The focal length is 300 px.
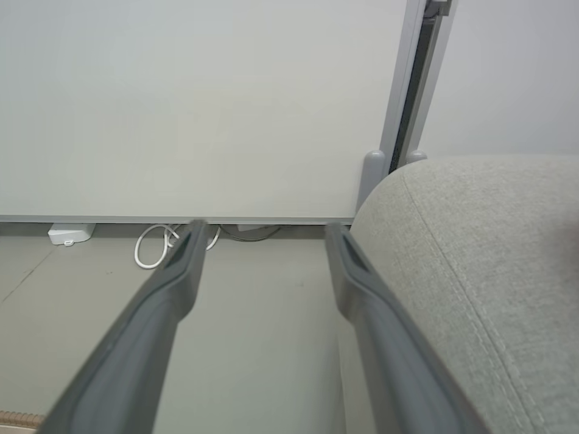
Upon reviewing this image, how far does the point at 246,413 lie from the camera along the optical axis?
0.426 metres

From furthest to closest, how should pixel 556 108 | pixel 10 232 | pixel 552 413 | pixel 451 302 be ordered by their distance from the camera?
1. pixel 10 232
2. pixel 556 108
3. pixel 451 302
4. pixel 552 413

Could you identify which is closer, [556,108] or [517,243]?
[517,243]

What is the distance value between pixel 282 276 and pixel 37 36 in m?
0.629

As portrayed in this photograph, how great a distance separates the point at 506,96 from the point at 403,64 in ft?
0.660

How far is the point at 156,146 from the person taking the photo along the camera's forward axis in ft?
1.894

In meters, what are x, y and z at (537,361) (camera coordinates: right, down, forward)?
(0.114, 0.066, 0.139)

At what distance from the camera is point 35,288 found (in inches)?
23.05

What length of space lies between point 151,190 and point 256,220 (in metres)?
0.242

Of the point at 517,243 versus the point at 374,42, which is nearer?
the point at 517,243

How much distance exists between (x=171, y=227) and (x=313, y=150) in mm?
415

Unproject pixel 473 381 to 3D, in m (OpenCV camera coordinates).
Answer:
(0.090, 0.081, 0.149)

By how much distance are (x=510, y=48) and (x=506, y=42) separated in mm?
12

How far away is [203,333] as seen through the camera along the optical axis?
0.525 metres

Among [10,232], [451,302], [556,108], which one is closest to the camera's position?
[451,302]

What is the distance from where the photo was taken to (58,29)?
0.451 meters

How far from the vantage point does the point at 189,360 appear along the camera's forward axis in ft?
1.590

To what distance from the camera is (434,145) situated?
600 millimetres

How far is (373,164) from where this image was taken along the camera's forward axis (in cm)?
61.1

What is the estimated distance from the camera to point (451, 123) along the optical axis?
57.3cm

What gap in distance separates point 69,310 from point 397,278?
2.034ft

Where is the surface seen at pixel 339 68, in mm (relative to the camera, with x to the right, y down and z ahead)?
(83, -253, 509)
